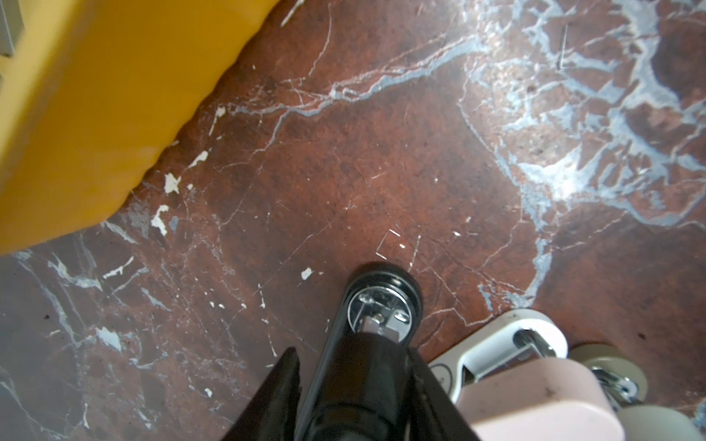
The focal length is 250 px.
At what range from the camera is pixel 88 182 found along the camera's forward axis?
0.09m

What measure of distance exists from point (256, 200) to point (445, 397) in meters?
0.10

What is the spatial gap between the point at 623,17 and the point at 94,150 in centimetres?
17.6

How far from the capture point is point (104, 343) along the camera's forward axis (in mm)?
171

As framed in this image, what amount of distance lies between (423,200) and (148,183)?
5.56 inches

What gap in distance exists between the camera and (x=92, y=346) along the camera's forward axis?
175 mm

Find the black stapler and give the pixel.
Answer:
(381, 305)

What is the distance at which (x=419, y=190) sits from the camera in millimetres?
104

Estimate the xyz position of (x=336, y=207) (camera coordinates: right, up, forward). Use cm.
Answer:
(-0.7, 0.5, 11.3)

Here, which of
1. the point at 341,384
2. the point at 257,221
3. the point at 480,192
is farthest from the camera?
the point at 257,221

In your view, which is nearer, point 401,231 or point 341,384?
point 341,384

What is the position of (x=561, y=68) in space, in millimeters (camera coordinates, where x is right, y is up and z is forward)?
(72, 48, 85)

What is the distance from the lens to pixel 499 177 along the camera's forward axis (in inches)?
3.80

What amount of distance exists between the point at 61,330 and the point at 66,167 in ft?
0.58

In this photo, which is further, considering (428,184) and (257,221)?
(257,221)

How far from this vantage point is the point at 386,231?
111 millimetres

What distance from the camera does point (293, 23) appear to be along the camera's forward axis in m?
0.10

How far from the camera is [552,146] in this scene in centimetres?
9.1
